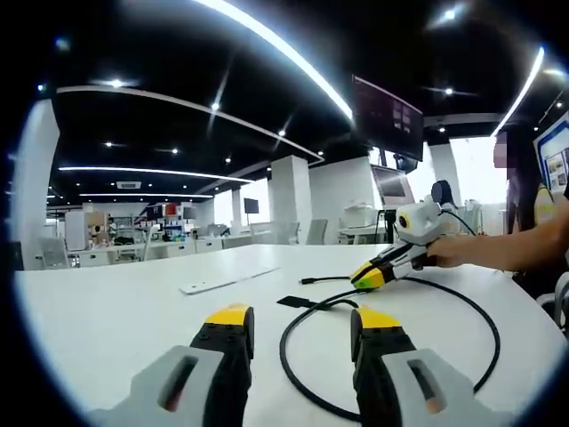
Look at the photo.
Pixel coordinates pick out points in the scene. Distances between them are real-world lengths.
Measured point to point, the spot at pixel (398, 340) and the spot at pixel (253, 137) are 4.20 m apart.
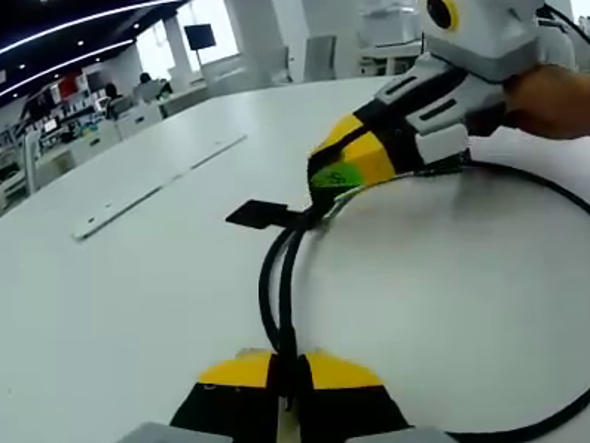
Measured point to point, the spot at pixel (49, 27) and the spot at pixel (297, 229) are 5.49 m apart.
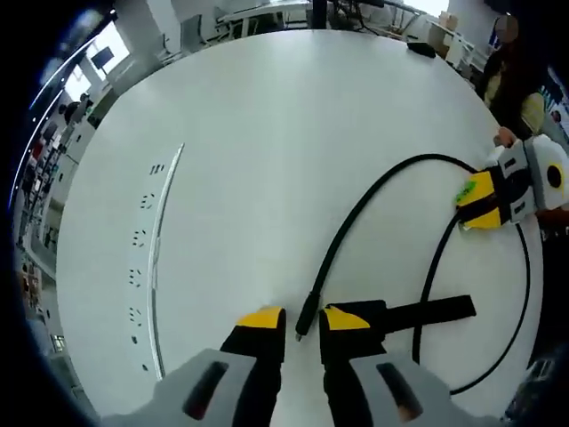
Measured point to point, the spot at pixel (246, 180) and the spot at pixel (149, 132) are 0.23 m apart.
